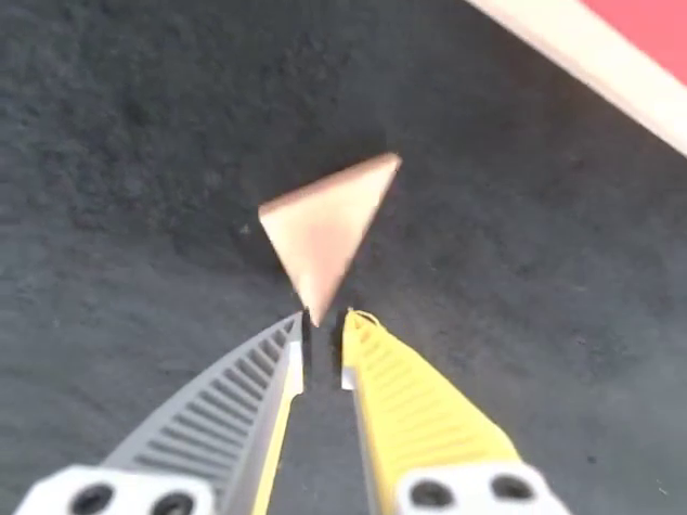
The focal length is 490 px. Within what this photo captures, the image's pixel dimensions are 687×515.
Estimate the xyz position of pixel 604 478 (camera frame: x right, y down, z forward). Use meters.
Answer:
(0.102, 0.087, 0.198)

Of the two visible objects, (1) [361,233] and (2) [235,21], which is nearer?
(2) [235,21]

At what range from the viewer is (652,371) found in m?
0.173

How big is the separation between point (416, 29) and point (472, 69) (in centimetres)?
1.6

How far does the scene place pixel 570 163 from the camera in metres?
0.128

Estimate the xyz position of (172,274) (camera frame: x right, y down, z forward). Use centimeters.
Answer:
(-4.2, 0.4, 12.0)

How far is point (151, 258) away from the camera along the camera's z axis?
11.7 cm

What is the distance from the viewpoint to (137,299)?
122 millimetres

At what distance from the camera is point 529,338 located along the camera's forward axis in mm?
154

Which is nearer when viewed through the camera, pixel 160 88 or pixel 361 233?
pixel 160 88

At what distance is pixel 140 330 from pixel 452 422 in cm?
8.0

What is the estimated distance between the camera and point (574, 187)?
132mm

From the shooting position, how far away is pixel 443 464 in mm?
82

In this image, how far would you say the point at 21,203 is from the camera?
0.105 meters

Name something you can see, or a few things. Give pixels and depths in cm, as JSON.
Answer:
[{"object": "small pale wooden triangle", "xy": [329, 220], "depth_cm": 12.1}, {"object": "black tabletop", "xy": [128, 161], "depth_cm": 10.6}]

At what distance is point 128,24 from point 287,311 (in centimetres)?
7.5

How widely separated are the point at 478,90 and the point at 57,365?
12.4 centimetres

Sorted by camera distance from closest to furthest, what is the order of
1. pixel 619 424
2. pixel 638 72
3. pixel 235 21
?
pixel 235 21 < pixel 638 72 < pixel 619 424
